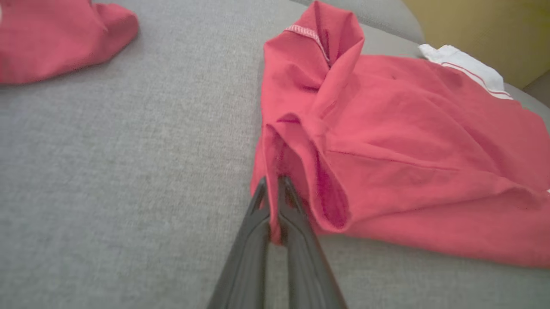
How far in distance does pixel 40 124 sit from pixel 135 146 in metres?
0.055

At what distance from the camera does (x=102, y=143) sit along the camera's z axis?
0.381ft

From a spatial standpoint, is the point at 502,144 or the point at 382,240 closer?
the point at 382,240

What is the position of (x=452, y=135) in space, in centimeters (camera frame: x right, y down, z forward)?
(14.8, -2.4, 17.1)

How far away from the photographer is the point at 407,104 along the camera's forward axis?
0.174m

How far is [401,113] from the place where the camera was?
0.566ft

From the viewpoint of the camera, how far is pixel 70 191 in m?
0.102

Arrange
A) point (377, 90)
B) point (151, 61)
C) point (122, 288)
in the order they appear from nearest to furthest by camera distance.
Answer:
point (122, 288) → point (151, 61) → point (377, 90)

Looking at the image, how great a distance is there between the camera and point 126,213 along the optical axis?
105 mm

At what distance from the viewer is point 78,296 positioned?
0.087 m

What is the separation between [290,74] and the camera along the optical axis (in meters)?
0.164

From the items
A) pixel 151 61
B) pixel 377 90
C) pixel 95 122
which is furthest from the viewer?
pixel 377 90

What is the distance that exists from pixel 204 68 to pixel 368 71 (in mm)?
156

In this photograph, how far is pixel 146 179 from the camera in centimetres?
11.4

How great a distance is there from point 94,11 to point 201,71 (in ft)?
0.240

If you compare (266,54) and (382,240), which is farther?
(266,54)

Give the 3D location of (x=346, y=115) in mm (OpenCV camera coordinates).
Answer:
(56, -38, 165)

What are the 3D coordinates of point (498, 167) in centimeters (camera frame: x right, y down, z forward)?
(19.5, 0.3, 17.4)

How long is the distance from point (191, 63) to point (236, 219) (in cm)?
12.7

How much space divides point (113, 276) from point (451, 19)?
2.704ft

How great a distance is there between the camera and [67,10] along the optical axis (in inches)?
4.78

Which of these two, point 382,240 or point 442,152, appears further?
point 442,152
